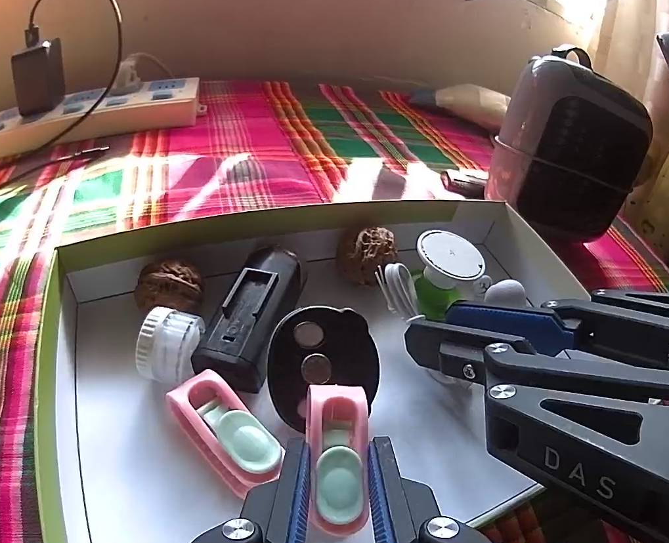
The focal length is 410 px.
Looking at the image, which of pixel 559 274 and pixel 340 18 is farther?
pixel 340 18

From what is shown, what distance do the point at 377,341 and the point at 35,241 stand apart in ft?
0.664

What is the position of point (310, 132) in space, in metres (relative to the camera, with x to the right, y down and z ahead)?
(-0.020, -0.122, 0.338)

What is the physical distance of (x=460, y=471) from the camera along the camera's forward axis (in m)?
0.136

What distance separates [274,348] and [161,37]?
440mm

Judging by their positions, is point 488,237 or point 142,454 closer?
point 142,454

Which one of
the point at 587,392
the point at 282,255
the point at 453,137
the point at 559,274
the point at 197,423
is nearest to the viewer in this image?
the point at 587,392

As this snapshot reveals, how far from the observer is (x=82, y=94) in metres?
0.308

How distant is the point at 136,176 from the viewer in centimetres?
24.6

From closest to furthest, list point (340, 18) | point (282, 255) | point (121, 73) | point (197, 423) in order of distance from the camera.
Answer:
point (197, 423)
point (282, 255)
point (121, 73)
point (340, 18)

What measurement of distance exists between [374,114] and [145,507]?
399 millimetres

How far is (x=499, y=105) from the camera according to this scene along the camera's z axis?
0.412 meters

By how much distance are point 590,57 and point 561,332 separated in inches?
20.61

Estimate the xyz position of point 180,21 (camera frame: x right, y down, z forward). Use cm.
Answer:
(-17.5, -30.4, 38.6)

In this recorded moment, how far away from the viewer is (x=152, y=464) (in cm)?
11.8

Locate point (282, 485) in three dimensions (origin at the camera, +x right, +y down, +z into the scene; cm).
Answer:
(-1.3, 5.1, 8.7)

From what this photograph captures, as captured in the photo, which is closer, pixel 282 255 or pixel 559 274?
pixel 282 255

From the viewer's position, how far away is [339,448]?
107 mm

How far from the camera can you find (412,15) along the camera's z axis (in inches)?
17.59

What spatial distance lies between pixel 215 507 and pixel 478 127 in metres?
0.467

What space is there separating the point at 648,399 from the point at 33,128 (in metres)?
0.420

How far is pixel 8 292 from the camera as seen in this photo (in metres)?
0.161

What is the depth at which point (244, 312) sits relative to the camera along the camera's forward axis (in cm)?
15.0
